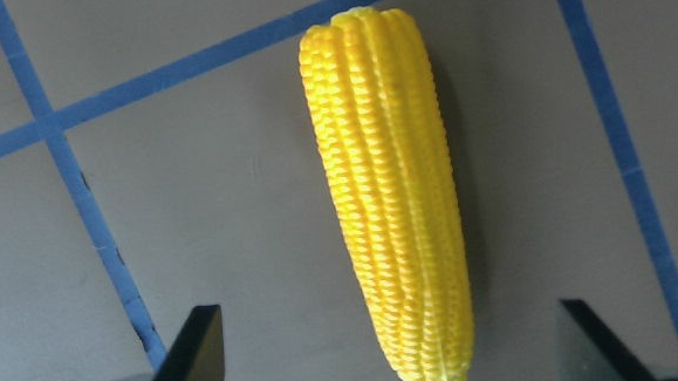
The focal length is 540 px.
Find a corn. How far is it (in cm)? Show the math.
Position in the image: (365, 70)
Endpoints: (340, 219), (454, 193)
Span in the image = √((454 - 340)² + (219 - 193)²) = 117 px
Real span ≈ 4.9 cm
Depth = focal length · real span / span in the image = 540 · 4.9 / 117 = 22.6 cm
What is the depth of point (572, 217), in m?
0.252
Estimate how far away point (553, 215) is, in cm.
25.3
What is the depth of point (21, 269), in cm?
26.5
